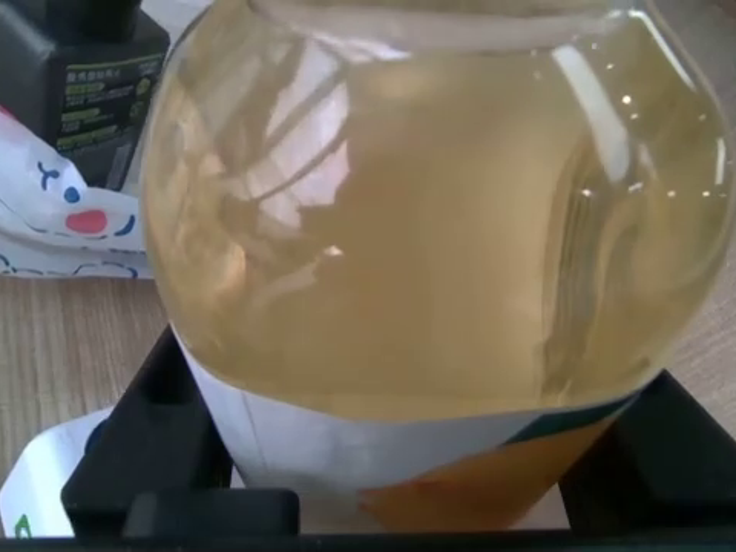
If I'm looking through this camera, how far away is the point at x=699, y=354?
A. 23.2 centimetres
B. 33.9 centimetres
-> B. 33.9 centimetres
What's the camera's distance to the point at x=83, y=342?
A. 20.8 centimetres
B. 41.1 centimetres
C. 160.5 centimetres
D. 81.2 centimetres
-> A. 20.8 centimetres
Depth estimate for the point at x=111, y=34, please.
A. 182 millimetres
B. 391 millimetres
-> A. 182 millimetres
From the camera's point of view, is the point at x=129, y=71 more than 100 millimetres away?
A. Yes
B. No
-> A. Yes
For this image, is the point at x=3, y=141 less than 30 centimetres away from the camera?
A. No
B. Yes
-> B. Yes
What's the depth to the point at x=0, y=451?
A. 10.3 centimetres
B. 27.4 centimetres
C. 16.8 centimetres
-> C. 16.8 centimetres
